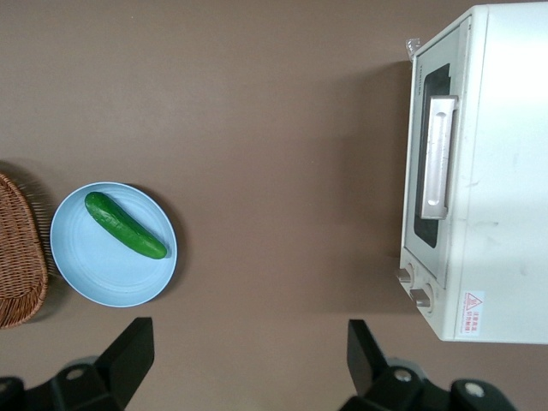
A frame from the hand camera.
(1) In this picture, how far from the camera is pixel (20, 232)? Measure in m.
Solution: roughly 0.57 metres
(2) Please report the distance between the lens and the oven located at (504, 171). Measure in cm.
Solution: roughly 33 centimetres
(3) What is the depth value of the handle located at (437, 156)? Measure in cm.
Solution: roughly 35 centimetres
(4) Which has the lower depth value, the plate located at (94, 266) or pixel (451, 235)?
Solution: pixel (451, 235)
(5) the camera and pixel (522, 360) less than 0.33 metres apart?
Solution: no
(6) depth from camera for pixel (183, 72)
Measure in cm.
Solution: roughly 53 centimetres
